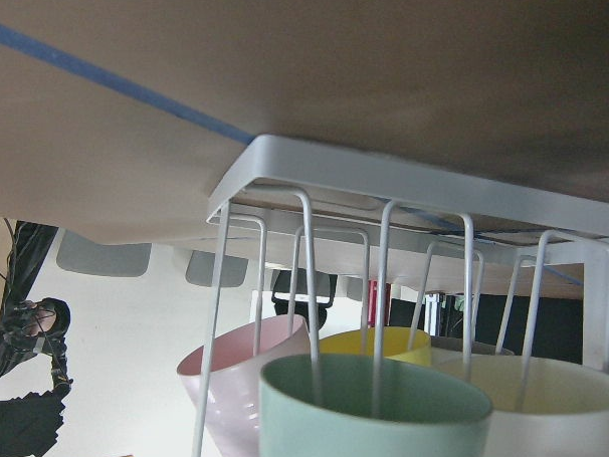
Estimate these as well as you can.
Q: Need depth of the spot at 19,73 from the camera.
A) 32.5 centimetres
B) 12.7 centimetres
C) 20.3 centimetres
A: B
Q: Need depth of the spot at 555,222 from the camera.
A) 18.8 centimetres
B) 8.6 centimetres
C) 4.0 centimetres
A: A
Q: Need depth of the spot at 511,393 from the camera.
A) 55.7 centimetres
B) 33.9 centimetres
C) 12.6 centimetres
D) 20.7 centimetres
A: D
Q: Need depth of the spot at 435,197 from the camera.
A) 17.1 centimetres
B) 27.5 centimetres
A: A
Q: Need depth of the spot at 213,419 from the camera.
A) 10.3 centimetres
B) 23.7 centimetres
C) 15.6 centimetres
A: B
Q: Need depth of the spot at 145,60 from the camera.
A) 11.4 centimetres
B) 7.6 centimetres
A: A
